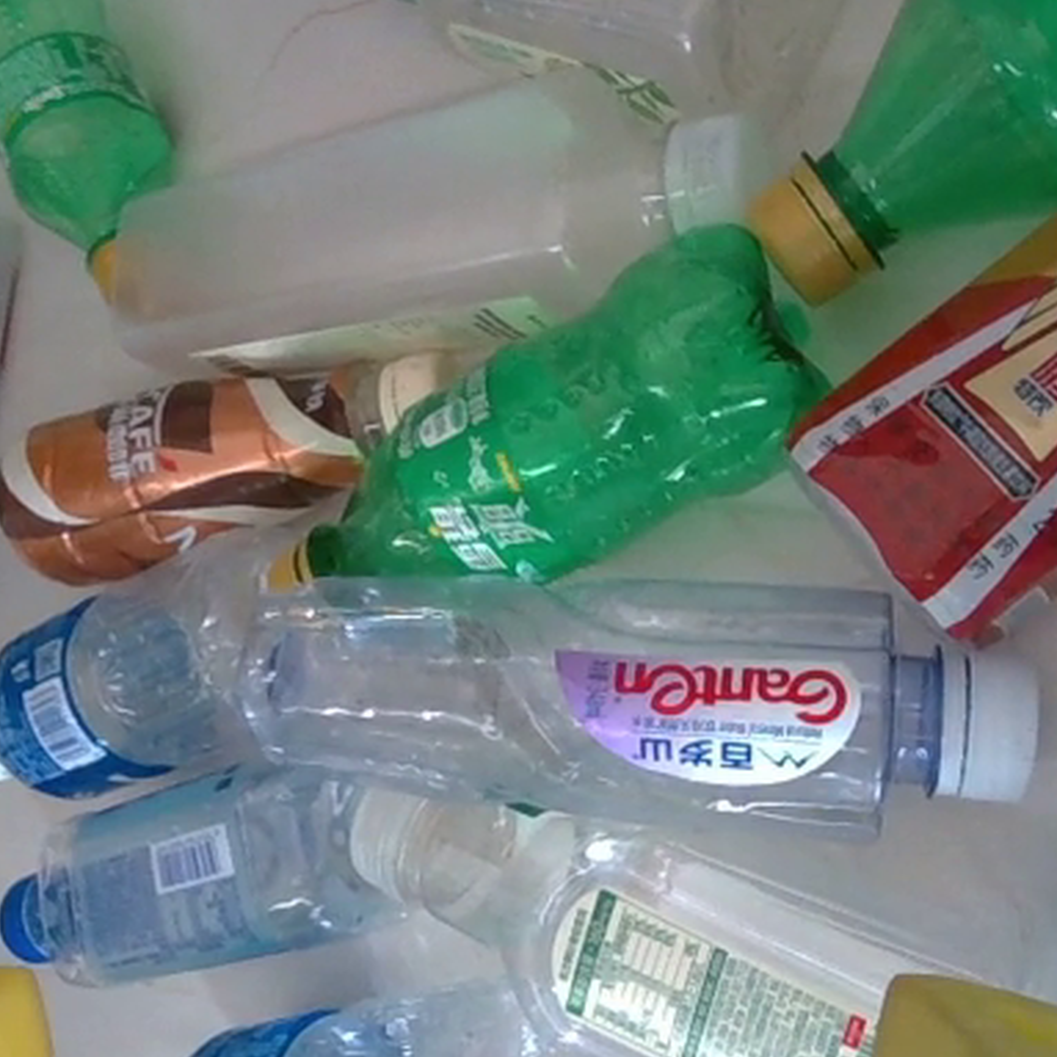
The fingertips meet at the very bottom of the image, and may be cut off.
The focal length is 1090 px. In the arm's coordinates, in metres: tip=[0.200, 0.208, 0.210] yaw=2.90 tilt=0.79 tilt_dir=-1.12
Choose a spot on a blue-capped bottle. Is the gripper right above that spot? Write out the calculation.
Blue-capped bottle: pixel (235, 865)
Going straight down, the gripper lands at: (907, 857)
Offset right in the image ~ -0.166 m
Offset up in the image ~ -0.007 m
Image right, in the arm's axes = (cos(yaw), sin(yaw)) = (cos(2.90), sin(2.90)) = (-0.971, 0.239)
Image up, in the arm's axes = (-sin(yaw), cos(yaw)) = (-0.239, -0.971)
Move = offset right * image right + offset up * image up = -0.166 * (-0.971, 0.239) + (-0.007) * (-0.239, -0.971) = (0.163, -0.033) m
New position = tip + move = (0.200, 0.208) + (0.163, -0.033) = (0.363, 0.175) m
Distance to move = sqrt(0.163**2 + (-0.033)**2) = 0.166 m
Lined up (within 0.02 m)? 0.166 >= 0.02, so no
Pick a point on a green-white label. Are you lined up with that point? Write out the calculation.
Green-white label: pixel (638, 981)
Going straight down, the gripper lands at: (907, 857)
Offset right in the image ~ -0.044 m
Offset up in the image ~ -0.024 m
Image right, in the arm's axes = (cos(yaw), sin(yaw)) = (cos(2.90), sin(2.90)) = (-0.971, 0.239)
Image up, in the arm's axes = (-sin(yaw), cos(yaw)) = (-0.239, -0.971)
Move = offset right * image right + offset up * image up = -0.044 * (-0.971, 0.239) + (-0.024) * (-0.239, -0.971) = (0.048, 0.013) m
New position = tip + move = (0.200, 0.208) + (0.048, 0.013) = (0.248, 0.221) m
Distance to move = sqrt(0.048**2 + 0.013**2) = 0.050 m
Lined up (within 0.02 m)? 0.050 >= 0.02, so no
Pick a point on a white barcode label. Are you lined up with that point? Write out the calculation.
White barcode label: pixel (56, 727)
Going straight down, the gripper lands at: (907, 857)
Offset right in the image ~ -0.241 m
Offset up in the image ~ 0.032 m
Image right, in the arm's axes = (cos(yaw), sin(yaw)) = (cos(2.90), sin(2.90)) = (-0.971, 0.239)
Image up, in the arm's axes = (-sin(yaw), cos(yaw)) = (-0.239, -0.971)
Move = offset right * image right + offset up * image up = -0.241 * (-0.971, 0.239) + 0.032 * (-0.239, -0.971) = (0.226, -0.089) m
New position = tip + move = (0.200, 0.208) + (0.226, -0.089) = (0.426, 0.119) m
Distance to move = sqrt(0.226**2 + (-0.089)**2) = 0.243 m
Lined up (within 0.02 m)? 0.243 >= 0.02, so no
